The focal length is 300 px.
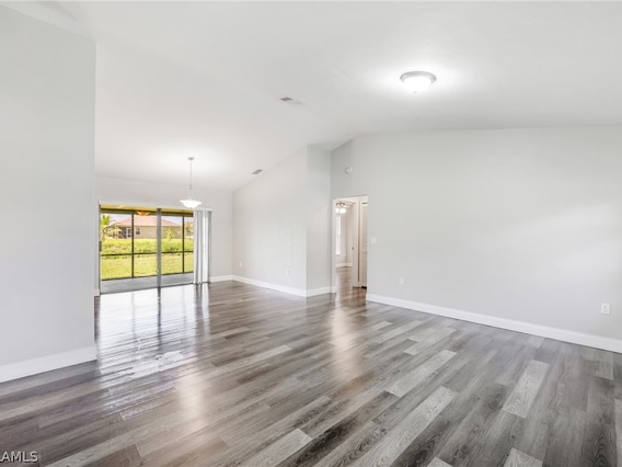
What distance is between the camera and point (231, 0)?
88.0 inches

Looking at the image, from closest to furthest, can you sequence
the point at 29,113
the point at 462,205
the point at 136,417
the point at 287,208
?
the point at 136,417 < the point at 29,113 < the point at 462,205 < the point at 287,208

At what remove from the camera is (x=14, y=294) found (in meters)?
2.75

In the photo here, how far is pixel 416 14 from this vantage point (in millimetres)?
2131

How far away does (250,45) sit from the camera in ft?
9.29

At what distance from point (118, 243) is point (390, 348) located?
795cm

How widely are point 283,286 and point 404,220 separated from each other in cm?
310

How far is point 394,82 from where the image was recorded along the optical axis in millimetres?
3232

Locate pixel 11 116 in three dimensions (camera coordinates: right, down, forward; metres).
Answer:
(-2.70, -1.05, 2.73)

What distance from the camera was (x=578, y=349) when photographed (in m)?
3.61

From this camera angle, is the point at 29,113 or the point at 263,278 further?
the point at 263,278

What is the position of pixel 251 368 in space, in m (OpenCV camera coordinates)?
(-0.58, 1.33, 2.96)

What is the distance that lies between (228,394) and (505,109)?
13.7ft

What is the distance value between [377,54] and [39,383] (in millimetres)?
4166

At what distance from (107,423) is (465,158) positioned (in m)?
5.26

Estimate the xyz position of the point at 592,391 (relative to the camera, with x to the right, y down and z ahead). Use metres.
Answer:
(2.45, 1.37, 2.63)

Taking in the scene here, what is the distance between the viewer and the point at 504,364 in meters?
3.14

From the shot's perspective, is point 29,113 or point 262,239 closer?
point 29,113

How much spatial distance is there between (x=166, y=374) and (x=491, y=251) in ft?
14.6

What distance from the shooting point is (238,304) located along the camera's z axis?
18.5 feet

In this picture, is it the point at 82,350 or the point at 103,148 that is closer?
the point at 82,350

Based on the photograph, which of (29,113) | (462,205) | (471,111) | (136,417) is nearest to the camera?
(136,417)

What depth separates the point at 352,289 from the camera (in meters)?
7.13
